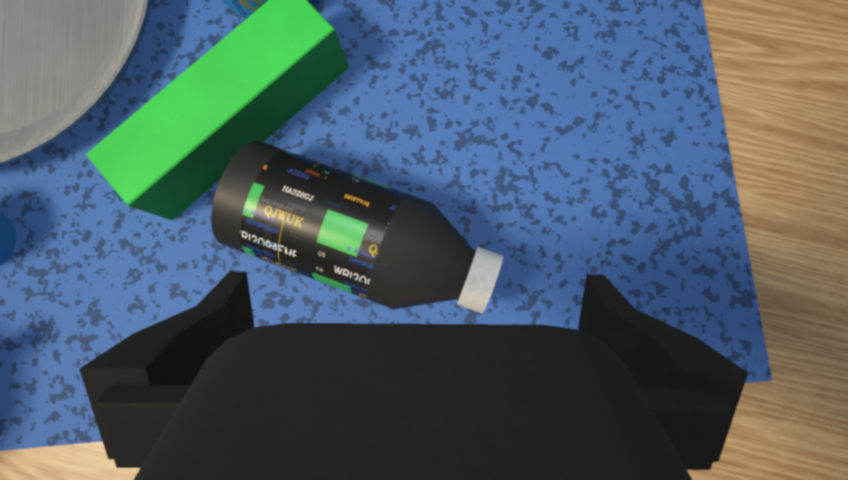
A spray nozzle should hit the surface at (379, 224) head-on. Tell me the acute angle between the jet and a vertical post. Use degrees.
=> 12
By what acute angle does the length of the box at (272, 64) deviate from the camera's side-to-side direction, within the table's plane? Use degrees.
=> 42
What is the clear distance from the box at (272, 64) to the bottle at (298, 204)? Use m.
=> 0.015
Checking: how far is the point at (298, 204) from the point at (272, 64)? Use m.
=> 0.077
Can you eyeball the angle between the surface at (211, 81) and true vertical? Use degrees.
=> 90
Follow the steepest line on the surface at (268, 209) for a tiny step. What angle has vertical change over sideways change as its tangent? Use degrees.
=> 11
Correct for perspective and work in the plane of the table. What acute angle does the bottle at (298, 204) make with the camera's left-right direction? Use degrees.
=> 20
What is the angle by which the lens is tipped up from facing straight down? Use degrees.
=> 8
